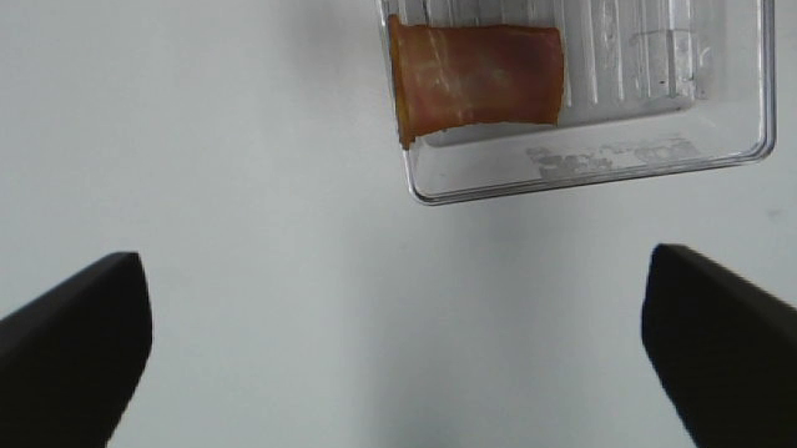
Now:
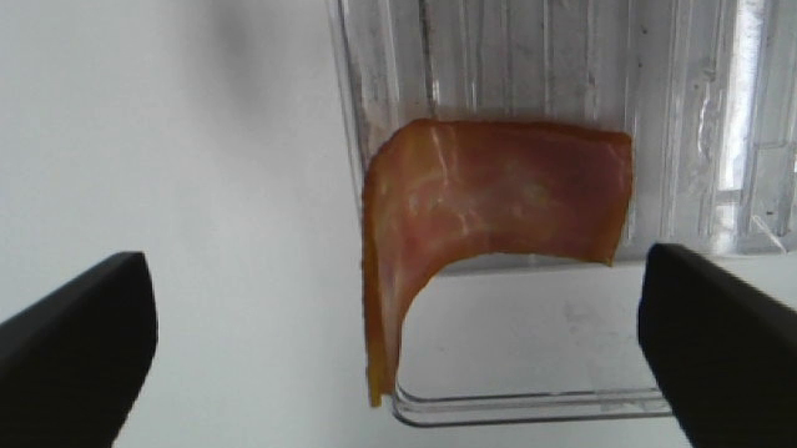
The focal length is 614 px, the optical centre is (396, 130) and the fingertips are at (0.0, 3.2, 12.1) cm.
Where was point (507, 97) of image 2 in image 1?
[476, 10]
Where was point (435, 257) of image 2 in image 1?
[437, 120]
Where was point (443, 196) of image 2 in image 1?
[439, 79]
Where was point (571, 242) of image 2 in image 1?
[527, 109]
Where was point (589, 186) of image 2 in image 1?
[534, 65]
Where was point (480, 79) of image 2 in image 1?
out of view
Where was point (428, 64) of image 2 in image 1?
out of view
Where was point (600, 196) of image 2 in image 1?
[542, 73]
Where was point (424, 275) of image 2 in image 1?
[430, 127]
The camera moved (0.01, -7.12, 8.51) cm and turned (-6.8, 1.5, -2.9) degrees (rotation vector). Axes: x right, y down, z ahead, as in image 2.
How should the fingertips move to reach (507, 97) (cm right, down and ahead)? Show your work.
In image 1: (476, 10)
Lens distortion: small
With the camera's turn undone = (476, 10) rotated by (6.8, -1.5, 2.9) degrees = (470, -63)
Disparity in y = -63 - 97 = -160 px
Pixels from centre = -63 - 130 = -193 px
Depth = (focal length · move down - pixels from centre · move ahead) / disparity = (614 · (-7.12) - (-193) · 8.51) / (-160) = (-4371.68 - (-1642.43)) / (-160) = -2729.25 / (-160) = 17.1 cm
Right of the camera = (x - centre x) · depth / focal length = (507 - 396) · 17.1 / 614 = 3.1 cm
Down from the camera = (y - centre y) · depth / focal length = (97 - 130) · 17.1 / 614 = -0.9 cm
Offset = (right, down, depth) - fingertips = (3.1, -0.9, 17.1) - (0.0, 3.2, 12.1) = (3.1, -4.1, 5.0) cm
Would closing now pinch that exact spot? no
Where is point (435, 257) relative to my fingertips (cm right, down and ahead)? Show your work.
In image 1: (437, 120)
Lens distortion: small
With the camera's turn undone = (437, 120) rotated by (6.8, -1.5, 2.9) degrees = (423, 48)
Disparity in y = 48 - 257 = -209 px
Pixels from centre = 48 - 130 = -82 px
Depth = (focal length · move down - pixels from centre · move ahead) / disparity = (614 · (-7.12) - (-82) · 8.51) / (-209) = (-4371.68 - (-697.82)) / (-209) = -3673.86 / (-209) = 17.6 cm
Right of the camera = (x - centre x) · depth / focal length = (435 - 396) · 17.6 / 614 = 1.1 cm
Down from the camera = (y - centre y) · depth / focal length = (257 - 130) · 17.6 / 614 = 3.6 cm
Offset = (right, down, depth) - fingertips = (1.1, 3.6, 17.6) - (0.0, 3.2, 12.1) = (1.1, 0.4, 5.5) cm
Would closing now pinch that exact spot? no
